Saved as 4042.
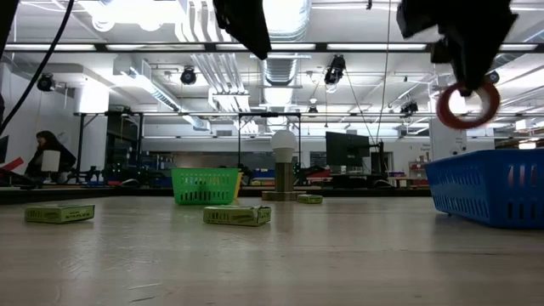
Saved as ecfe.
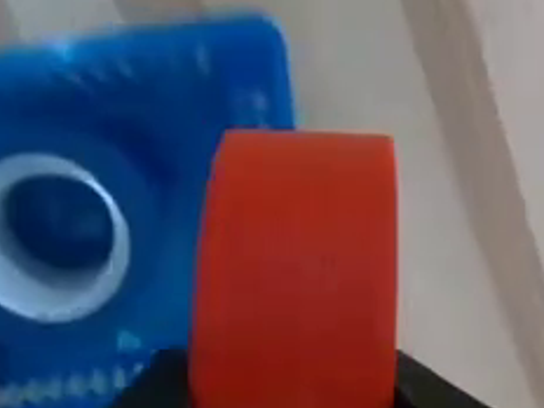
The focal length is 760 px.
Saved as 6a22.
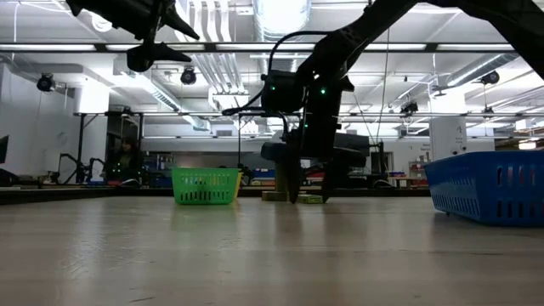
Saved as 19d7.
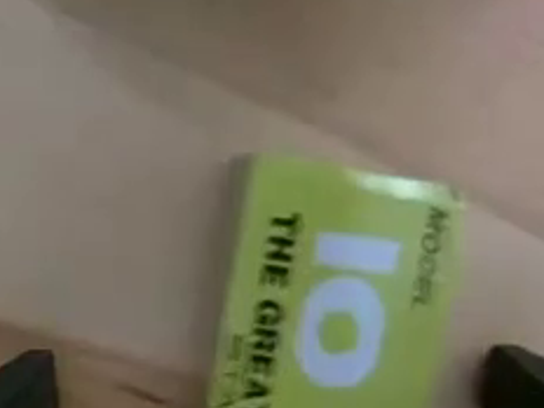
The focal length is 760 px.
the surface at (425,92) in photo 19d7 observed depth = 0.11 m.
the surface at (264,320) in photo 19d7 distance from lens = 0.10 m.
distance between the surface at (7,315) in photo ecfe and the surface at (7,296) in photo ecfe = 0.01 m.
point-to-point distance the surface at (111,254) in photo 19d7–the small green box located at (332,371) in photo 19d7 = 0.04 m.
